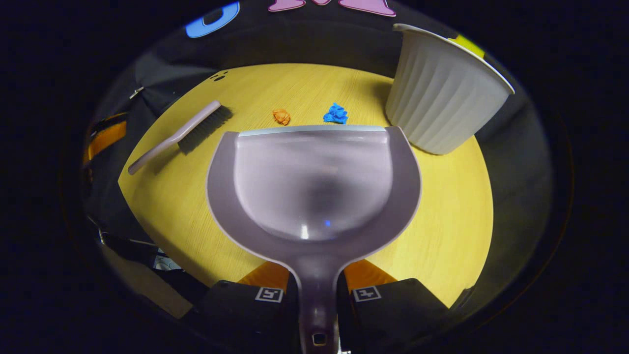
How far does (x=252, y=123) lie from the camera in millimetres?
281

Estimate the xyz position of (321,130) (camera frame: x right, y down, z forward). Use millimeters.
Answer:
(7, -64, 168)

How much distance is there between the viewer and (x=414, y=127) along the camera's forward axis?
0.707ft

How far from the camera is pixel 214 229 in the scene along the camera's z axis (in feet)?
0.644

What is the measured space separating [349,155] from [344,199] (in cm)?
5.7

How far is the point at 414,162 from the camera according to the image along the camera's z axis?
5.41 inches

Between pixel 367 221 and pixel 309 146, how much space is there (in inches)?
4.50

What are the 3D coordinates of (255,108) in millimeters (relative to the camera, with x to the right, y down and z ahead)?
(-135, -183, 300)

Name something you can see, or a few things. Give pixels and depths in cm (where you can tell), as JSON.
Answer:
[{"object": "broom", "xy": [177, 135]}, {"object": "orange scrap", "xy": [282, 117], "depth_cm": 26.3}, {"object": "blue scrap", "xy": [335, 113], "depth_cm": 26.2}, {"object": "white ribbed garbage bin", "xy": [443, 93]}, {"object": "pink dustpan", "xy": [314, 181], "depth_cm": 17.4}]

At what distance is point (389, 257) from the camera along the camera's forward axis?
0.580 feet

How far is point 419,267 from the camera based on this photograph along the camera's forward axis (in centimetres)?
16.3

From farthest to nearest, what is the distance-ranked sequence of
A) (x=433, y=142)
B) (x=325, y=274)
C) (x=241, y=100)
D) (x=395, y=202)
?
1. (x=241, y=100)
2. (x=433, y=142)
3. (x=395, y=202)
4. (x=325, y=274)

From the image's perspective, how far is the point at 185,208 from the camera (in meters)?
0.209

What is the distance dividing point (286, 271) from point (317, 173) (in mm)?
118

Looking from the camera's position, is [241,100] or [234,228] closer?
[234,228]

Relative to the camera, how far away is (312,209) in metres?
0.166

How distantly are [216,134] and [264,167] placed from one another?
0.204 meters

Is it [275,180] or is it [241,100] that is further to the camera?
[241,100]
